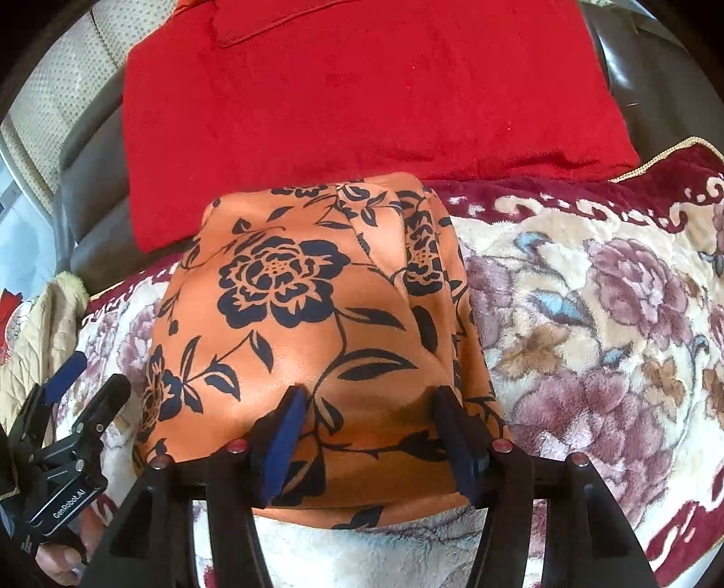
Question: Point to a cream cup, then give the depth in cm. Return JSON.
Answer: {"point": null, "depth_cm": null}

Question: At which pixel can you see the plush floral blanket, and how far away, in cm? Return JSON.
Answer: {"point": [588, 316], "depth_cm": 13.8}

